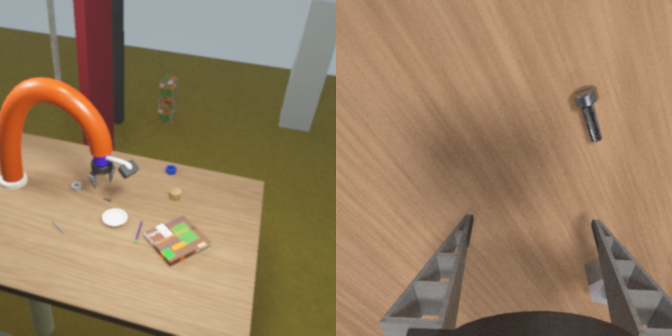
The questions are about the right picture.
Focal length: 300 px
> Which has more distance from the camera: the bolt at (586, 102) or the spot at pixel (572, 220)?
spot at pixel (572, 220)
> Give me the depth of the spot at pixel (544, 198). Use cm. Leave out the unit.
17.7
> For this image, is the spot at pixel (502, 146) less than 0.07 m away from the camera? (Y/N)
N.
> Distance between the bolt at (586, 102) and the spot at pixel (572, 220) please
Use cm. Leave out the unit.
8.3
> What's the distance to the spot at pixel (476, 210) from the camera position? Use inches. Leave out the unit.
7.3
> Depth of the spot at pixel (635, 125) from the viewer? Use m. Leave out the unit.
0.147
